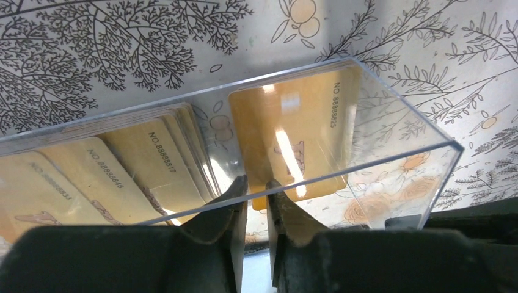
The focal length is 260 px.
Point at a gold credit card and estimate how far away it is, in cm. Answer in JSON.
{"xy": [141, 144], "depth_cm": 11.3}
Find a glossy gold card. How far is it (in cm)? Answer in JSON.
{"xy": [292, 114], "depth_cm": 12.7}
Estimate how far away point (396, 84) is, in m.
0.132
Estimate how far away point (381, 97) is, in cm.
12.7
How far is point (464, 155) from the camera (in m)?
0.184
